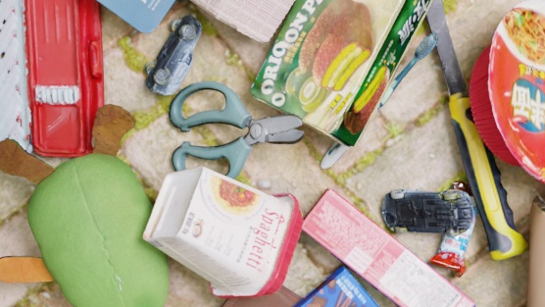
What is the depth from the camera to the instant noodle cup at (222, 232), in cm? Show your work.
Opposite edges: (152, 213), (292, 257)
True size across the line of sight: about 15.0 cm
Size in the image = sqrt((292 - 152)^2 + (257 - 213)^2) = 147 px
Focal length: about 900 px
Depth = focal length * true size / size in the image = 900 * 15.0 / 147 = 91.8 cm
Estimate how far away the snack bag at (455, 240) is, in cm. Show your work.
Opposite edges: (464, 182), (447, 269)
True size across the line of sight: about 9.9 cm
Size in the image = sqrt((464 - 447)^2 + (269 - 182)^2) = 89 px
Depth = focal length * true size / size in the image = 900 * 9.9 / 89 = 100.1 cm
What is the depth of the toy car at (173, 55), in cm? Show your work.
Opposite edges: (196, 18), (154, 93)
True size across the line of sight: about 9.1 cm
Size in the image = sqrt((196 - 154)^2 + (93 - 18)^2) = 86 px
Depth = focal length * true size / size in the image = 900 * 9.1 / 86 = 95.2 cm
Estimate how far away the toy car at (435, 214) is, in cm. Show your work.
Opposite edges: (381, 213), (476, 210)
True size across the line of sight: about 10.4 cm
Size in the image = sqrt((476 - 381)^2 + (213 - 210)^2) = 95 px
Depth = focal length * true size / size in the image = 900 * 10.4 / 95 = 98.5 cm
